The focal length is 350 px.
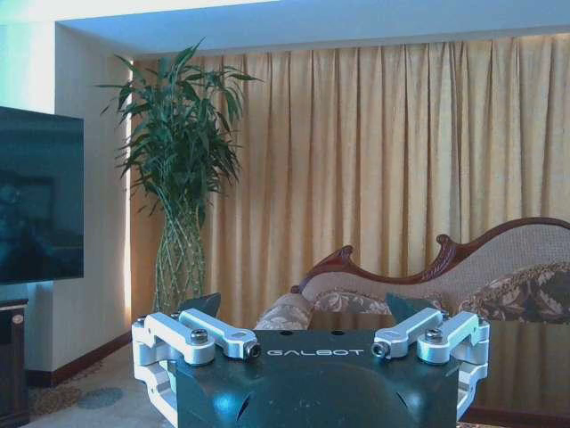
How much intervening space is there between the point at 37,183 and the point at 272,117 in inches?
64.01

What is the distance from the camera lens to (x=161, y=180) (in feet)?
6.809

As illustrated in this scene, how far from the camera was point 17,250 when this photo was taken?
1859mm

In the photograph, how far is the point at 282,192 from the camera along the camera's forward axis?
8.978 feet

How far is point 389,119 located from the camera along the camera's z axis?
102.78 inches

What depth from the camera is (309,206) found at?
271.9cm

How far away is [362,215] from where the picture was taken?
2.633 m

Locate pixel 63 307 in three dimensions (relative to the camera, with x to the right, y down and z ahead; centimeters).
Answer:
(-144.8, 57.4, 225.5)

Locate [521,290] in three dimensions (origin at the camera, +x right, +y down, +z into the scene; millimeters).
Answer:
(1157, 353, 1715)

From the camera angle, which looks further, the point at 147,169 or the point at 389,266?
the point at 389,266

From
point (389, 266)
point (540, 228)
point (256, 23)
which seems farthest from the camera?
point (389, 266)

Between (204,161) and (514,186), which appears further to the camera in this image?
(514,186)

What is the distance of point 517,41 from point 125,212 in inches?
127.08

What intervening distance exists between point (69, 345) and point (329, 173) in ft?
7.083

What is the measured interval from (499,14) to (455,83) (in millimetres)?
500

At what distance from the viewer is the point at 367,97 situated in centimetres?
263.0

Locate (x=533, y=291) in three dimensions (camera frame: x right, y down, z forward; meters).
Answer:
(1.206, 0.354, 1.698)

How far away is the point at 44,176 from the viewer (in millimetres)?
1947

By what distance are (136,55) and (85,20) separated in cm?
56.6

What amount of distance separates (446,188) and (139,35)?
7.781 feet

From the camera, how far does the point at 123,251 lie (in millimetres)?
2835

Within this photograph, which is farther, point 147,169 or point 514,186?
point 514,186

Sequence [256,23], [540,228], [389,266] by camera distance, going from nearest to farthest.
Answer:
[540,228] → [256,23] → [389,266]
